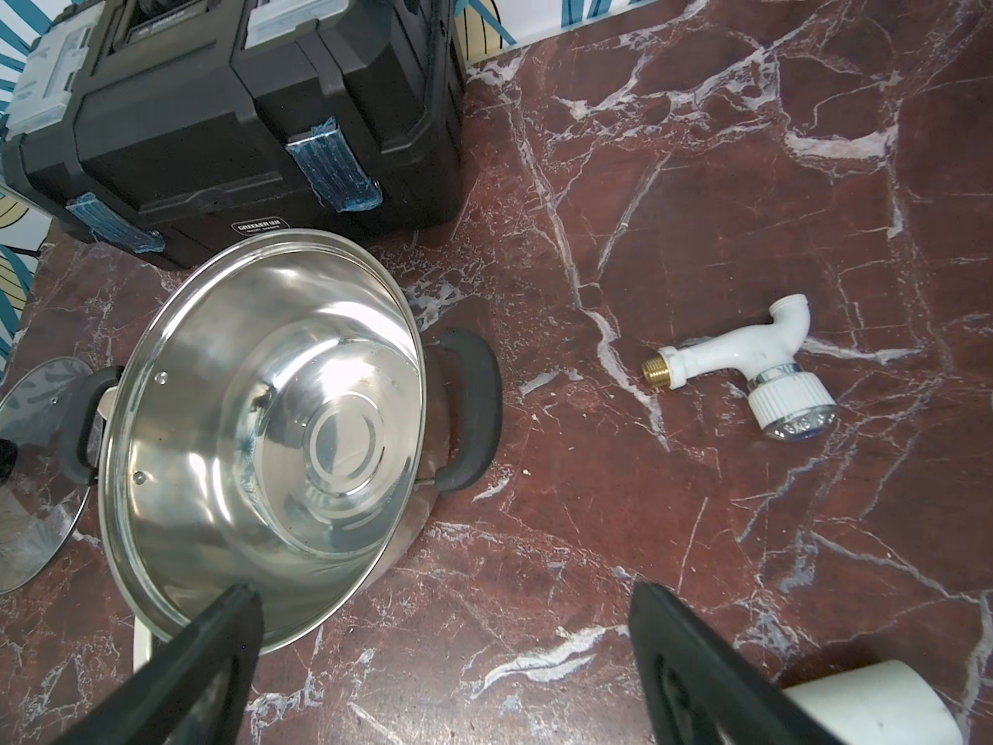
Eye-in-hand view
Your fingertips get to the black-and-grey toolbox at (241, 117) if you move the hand 14 centimetres left, 10 centimetres up and 27 centimetres forward.
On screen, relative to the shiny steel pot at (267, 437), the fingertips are lower.
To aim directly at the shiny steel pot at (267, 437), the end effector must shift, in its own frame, down.
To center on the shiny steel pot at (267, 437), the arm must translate left.
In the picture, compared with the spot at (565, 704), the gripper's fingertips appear higher.
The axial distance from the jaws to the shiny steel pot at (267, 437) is 27 centimetres.
